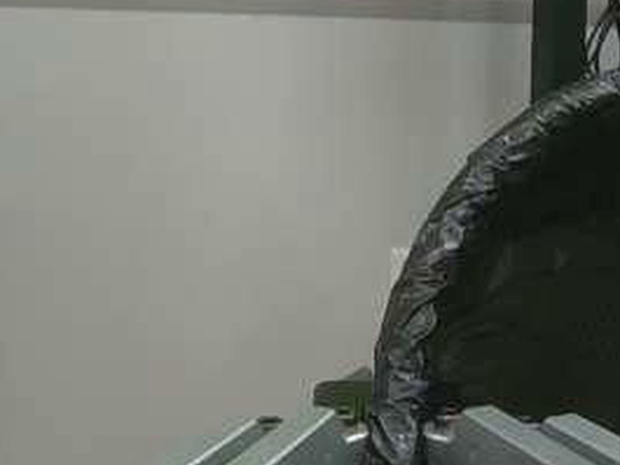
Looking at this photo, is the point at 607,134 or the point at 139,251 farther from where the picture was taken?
The point at 139,251
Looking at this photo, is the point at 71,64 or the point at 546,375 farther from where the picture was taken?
The point at 71,64
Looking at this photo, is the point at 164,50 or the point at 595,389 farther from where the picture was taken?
The point at 164,50
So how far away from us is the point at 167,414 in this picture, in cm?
98.3 centimeters
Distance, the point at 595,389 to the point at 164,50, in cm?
73.4 centimeters
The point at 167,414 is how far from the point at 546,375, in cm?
76.7 centimeters
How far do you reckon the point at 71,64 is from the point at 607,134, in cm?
74.1 centimeters
